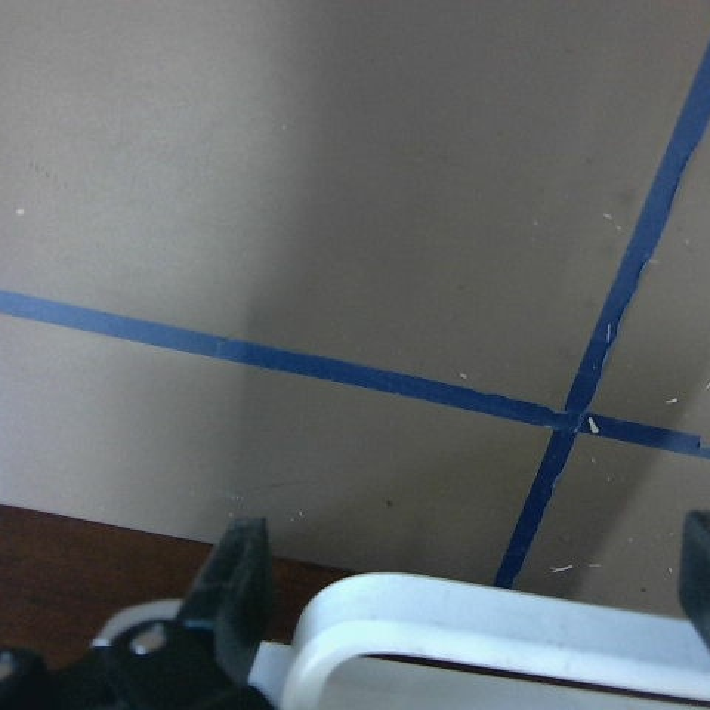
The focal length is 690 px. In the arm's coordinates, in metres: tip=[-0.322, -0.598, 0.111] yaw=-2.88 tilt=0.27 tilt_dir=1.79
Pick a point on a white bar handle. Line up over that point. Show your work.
White bar handle: at (533, 629)
Spot straight below the gripper: (475, 521)
Error right in the picture: about 0.010 m
Error up in the picture: about 0.002 m
Picture right, in the arm's axes = (cos(yaw), sin(yaw)) = (cos(-2.88), sin(-2.88)) = (-0.966, -0.259)
Picture up, in the arm's axes = (-sin(yaw), cos(yaw)) = (0.259, -0.966)
Move = error right * picture right + error up * picture up = 0.010 * (-0.966, -0.259) + 0.002 * (0.259, -0.966) = (-0.009, -0.005) m
Goal = tip + move = (-0.322, -0.598) + (-0.009, -0.005) = (-0.331, -0.603) m
Distance to move = sqrt((-0.009)^2 + (-0.005)^2) = 0.010 m
Lined up already (within 0.02 m)? 0.010 < 0.02, so yes
